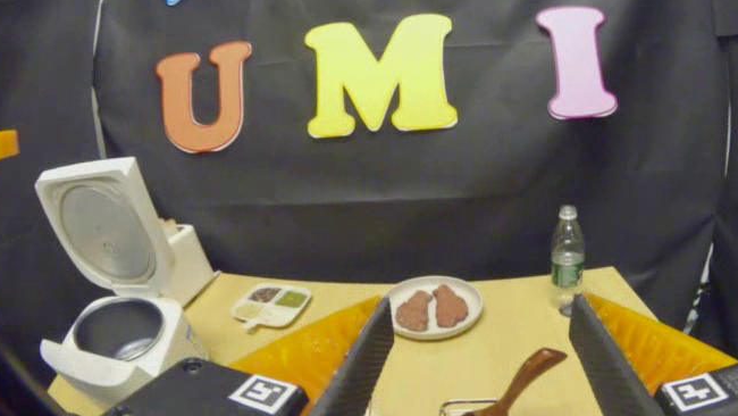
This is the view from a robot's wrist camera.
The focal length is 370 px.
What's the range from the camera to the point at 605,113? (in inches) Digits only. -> 27
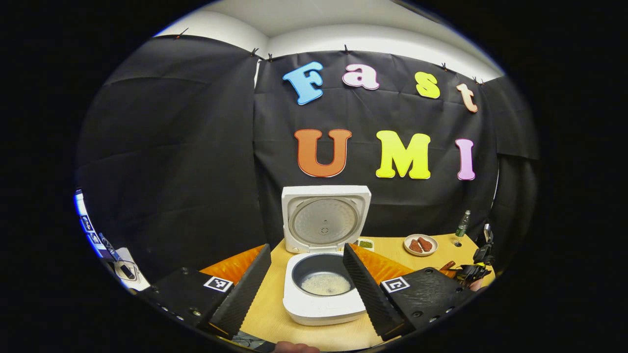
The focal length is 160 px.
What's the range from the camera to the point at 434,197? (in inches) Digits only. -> 29
